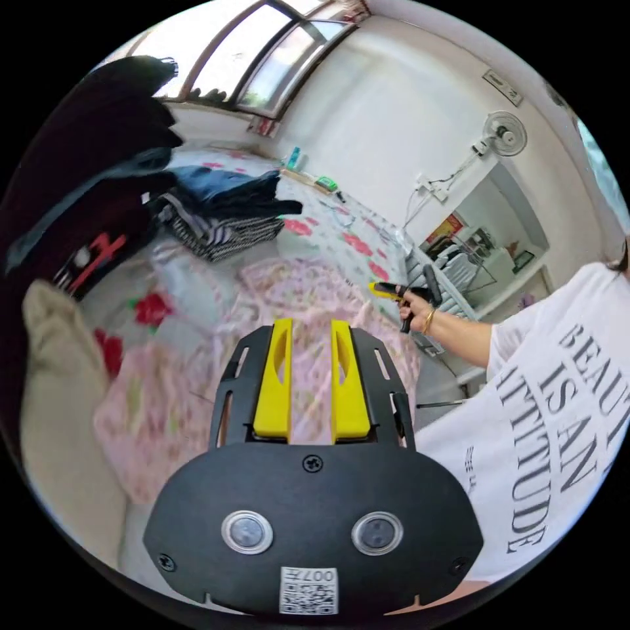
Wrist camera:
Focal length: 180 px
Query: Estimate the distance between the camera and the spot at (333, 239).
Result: about 0.739 m
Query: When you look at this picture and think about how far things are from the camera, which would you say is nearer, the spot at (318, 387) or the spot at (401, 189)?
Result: the spot at (318, 387)
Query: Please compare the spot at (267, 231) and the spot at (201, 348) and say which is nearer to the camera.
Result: the spot at (201, 348)
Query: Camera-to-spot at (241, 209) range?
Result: about 0.377 m
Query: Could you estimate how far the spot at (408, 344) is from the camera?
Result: about 0.522 m
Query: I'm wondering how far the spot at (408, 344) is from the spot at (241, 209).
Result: about 0.590 m
